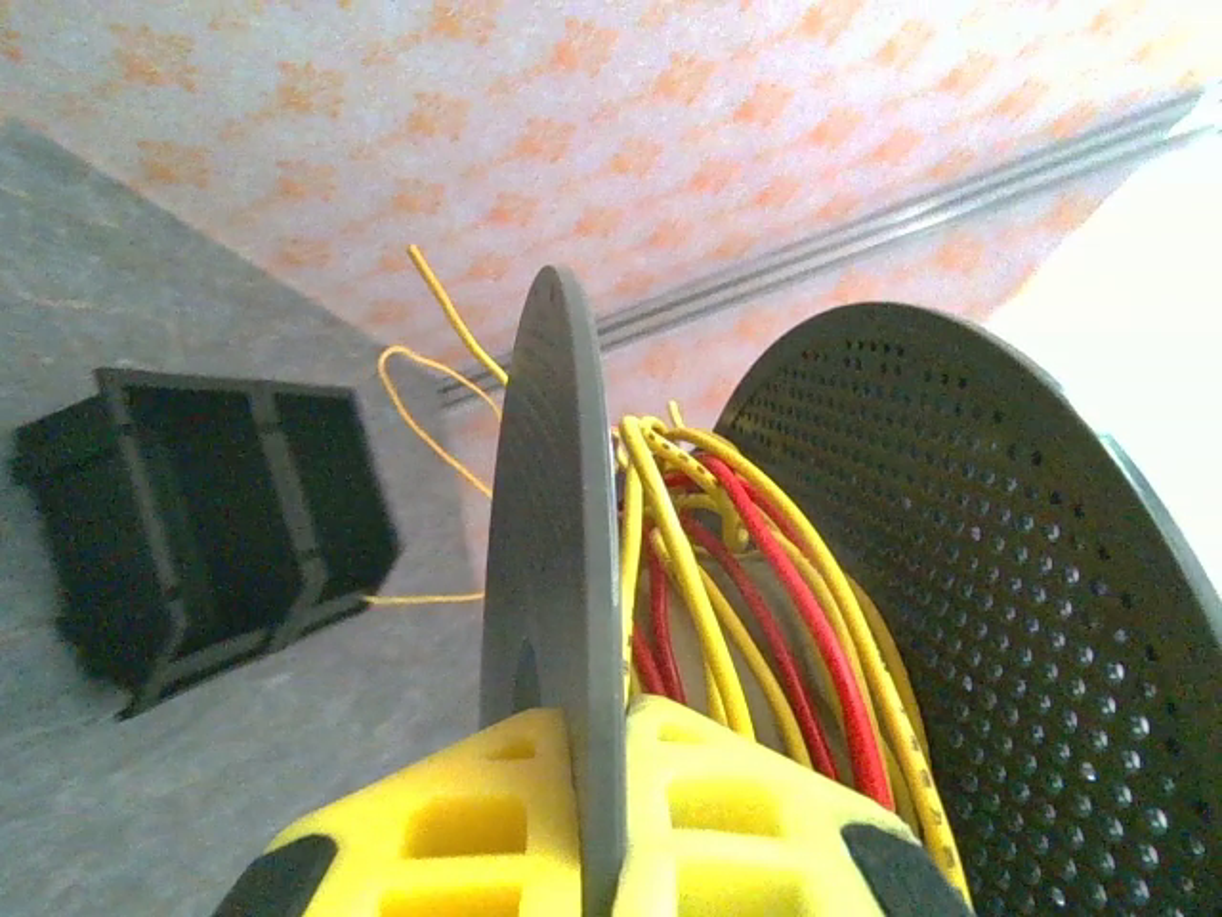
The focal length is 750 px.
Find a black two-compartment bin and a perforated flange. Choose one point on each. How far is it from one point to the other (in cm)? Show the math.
Black two-compartment bin: pixel (218, 524), depth ≈ 50.2 cm
Perforated flange: pixel (1051, 606), depth ≈ 10.4 cm
Difference in the image plane ≈ 32.1 cm
Depth difference = 50.2 - 10.4 = 39.8 cm
Straight-line distance = √(difference in the image plane² + depth difference²) = √(32.1² + 39.8²) = 51.1 cm
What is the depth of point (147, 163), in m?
0.546
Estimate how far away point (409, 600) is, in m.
0.740
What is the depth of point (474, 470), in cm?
100.1
